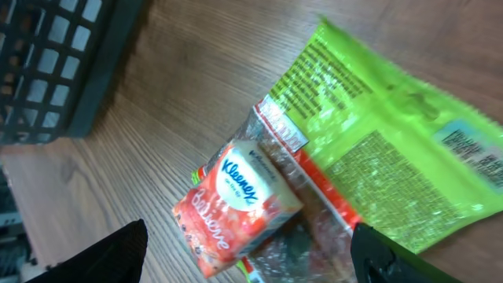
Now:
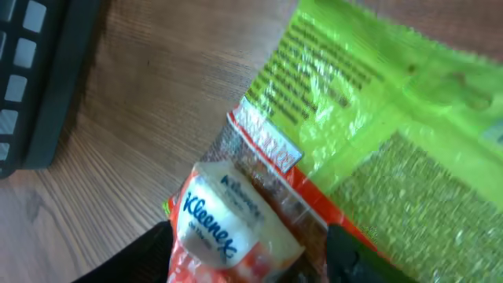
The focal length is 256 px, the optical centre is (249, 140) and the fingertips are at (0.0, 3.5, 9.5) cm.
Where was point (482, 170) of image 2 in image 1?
[428, 160]
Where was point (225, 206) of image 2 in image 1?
[253, 169]
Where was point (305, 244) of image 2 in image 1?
[304, 202]
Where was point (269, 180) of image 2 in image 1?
[282, 157]
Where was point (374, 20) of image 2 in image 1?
[368, 51]
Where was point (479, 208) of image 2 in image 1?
[422, 185]
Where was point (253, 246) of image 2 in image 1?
[269, 196]
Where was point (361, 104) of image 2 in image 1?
[354, 109]
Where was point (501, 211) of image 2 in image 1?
[435, 188]
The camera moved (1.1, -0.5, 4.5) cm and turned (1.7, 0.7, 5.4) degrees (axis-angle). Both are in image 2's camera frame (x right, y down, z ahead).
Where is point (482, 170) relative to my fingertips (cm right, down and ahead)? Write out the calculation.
In image 1: (428, 160)
Lens distortion: small
Without the rotation = (428, 160) rotated by (-1.7, -0.7, -5.4) degrees = (425, 151)
Disparity in x = 425 - 482 = -57 px
Pixels from centre = 425 - 249 = 176 px
Depth = (focal length * move right - pixels from centre * move ahead) / disparity = (256 * 1.1 - 176 * 4.5) / (-57) = (281.6 - 792) / (-57) = -510.4 / (-57) = 9.0 cm
Right of the camera: about 8.3 cm
Down from the camera: about 1.0 cm
From the fingertips = (right, down, depth) - fingertips = (8.3, 1.0, 9.0) - (0.0, 3.5, 9.5) = (8.3, -2.5, -0.5) cm
Is that point where the fingertips would close? no
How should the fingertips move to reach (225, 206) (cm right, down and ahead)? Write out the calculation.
In image 1: (253, 169)
Lens distortion: small
Without the rotation = (253, 169) rotated by (-1.7, -0.7, -5.4) degrees = (253, 176)
Disparity in y = 176 - 206 = -30 px
Pixels from centre = 176 - 140 = 36 px
Depth = (focal length * move down - pixels from centre * move ahead) / disparity = (256 * (-0.5) - 36 * 4.5) / (-30) = (-128 - 162) / (-30) = -290 / (-30) = 9.7 cm
Right of the camera = (x - centre x) * depth / focal length = (225 - 249) * 9.7 / 256 = -0.9 cm
Down from the camera = (y - centre y) * depth / focal length = (206 - 140) * 9.7 / 256 = 2.5 cm
From the fingertips = (right, down, depth) - fingertips = (-0.9, 2.5, 9.7) - (0.0, 3.5, 9.5) = (-0.9, -1.0, 0.2) cm
Is that point where the fingertips would close? maybe
